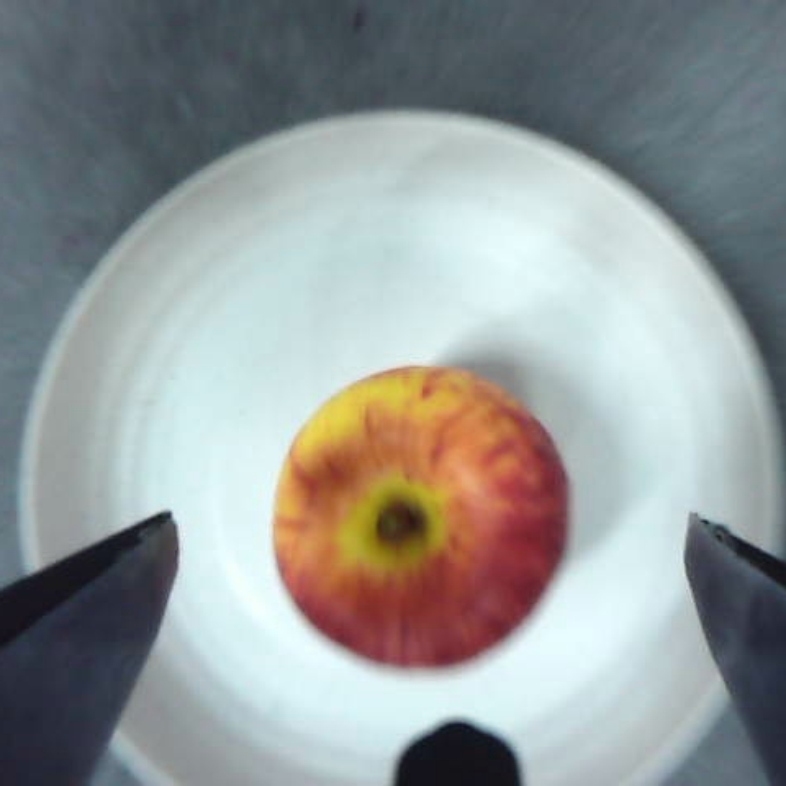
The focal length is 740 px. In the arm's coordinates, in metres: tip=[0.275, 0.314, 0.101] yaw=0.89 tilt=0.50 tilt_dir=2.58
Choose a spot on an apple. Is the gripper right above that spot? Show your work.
Apple: pixel (418, 514)
Where the gripper would land: (452, 528)
Error right in the picture ≈ -0.007 m
Error up in the picture ≈ 0.002 m
Picture right, in the arm's axes = (cos(yaw), sin(yaw)) = (cos(0.89), sin(0.89)) = (0.629, 0.777)
Picture up, in the arm's axes = (-sin(yaw), cos(yaw)) = (-0.777, 0.629)
Move = error right × picture right + error up × picture up = -0.007 × (0.629, 0.777) + 0.002 × (-0.777, 0.629) = (-0.006, -0.004) m
Target = tip + move = (0.275, 0.314) + (-0.006, -0.004) = (0.269, 0.310) m
Length of the move = √((-0.006)² + (-0.004)²) = 0.007 m
Lined up (within 0.02 m)? 0.007 < 0.02, so yes
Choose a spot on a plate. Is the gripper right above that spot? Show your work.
Plate: pixel (405, 248)
Where the gripper would land: (452, 528)
Error right in the picture ≈ -0.018 m
Error up in the picture ≈ 0.079 m
Picture right, in the arm's axes = (cos(yaw), sin(yaw)) = (cos(0.89), sin(0.89)) = (0.629, 0.777)
Picture up, in the arm's axes = (-sin(yaw), cos(yaw)) = (-0.777, 0.629)
Move = error right × picture right + error up × picture up = -0.018 × (0.629, 0.777) + 0.079 × (-0.777, 0.629) = (-0.073, 0.036) m
Target = tip + move = (0.275, 0.314) + (-0.073, 0.036) = (0.202, 0.350) m
Length of the move = √((-0.073)² + 0.036²) = 0.081 m
Lined up (within 0.02 m)? 0.081 ≥ 0.02, so no
